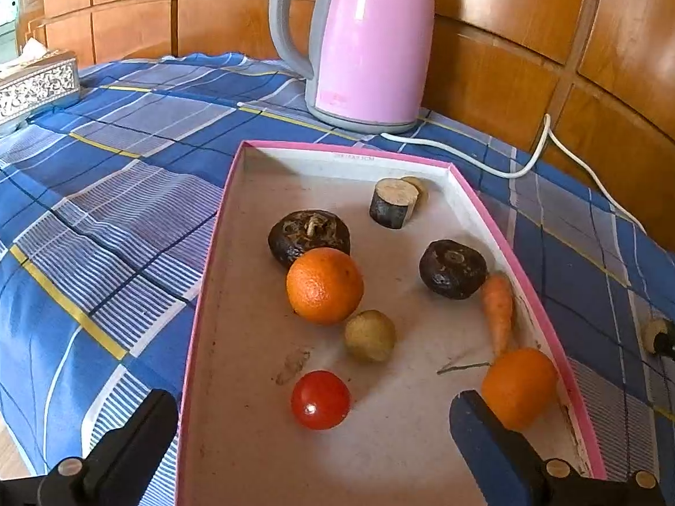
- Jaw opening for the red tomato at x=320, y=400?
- 2.5 cm.
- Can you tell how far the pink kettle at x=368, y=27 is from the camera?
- 28.6 cm.
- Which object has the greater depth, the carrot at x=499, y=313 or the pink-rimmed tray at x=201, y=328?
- The carrot.
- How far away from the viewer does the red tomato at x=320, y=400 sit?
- 13.7 cm.
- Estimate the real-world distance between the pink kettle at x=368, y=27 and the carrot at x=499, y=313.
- 30.3 cm.
